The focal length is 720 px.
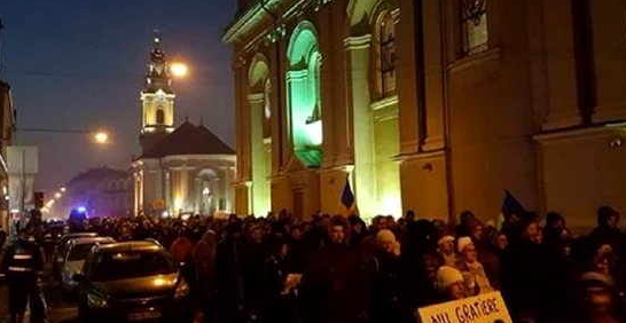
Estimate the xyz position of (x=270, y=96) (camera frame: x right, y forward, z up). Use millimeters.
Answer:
(-2029, 34022, 3063)

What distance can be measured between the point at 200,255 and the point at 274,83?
19.2m

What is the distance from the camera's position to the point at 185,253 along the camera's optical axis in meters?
15.7

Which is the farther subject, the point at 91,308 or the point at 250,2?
the point at 250,2

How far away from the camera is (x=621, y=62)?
46.4 feet

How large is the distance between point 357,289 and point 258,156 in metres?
29.8

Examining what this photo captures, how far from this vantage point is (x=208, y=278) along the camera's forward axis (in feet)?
44.4

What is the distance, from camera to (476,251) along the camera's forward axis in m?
7.38

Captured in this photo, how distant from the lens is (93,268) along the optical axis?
1323 cm

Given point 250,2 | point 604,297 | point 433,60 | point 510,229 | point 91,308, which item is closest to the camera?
point 604,297

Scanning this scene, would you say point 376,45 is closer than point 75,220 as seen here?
Yes

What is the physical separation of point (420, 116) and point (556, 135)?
559 centimetres

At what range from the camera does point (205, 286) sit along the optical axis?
1347cm

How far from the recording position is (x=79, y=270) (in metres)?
16.6

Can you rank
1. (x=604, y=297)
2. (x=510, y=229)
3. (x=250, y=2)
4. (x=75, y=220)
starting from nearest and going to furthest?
(x=604, y=297) → (x=510, y=229) → (x=250, y=2) → (x=75, y=220)

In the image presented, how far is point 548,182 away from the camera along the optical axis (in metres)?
15.3

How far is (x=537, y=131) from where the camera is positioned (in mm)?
15967

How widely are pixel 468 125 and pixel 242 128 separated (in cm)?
2134

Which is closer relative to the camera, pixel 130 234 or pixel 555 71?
pixel 555 71

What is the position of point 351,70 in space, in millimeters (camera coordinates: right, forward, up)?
(1319, 24630, 3127)

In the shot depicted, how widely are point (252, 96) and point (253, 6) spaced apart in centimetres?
502

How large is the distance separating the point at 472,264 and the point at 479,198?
11308mm

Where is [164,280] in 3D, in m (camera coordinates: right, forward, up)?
(-2.66, 13.00, -2.13)
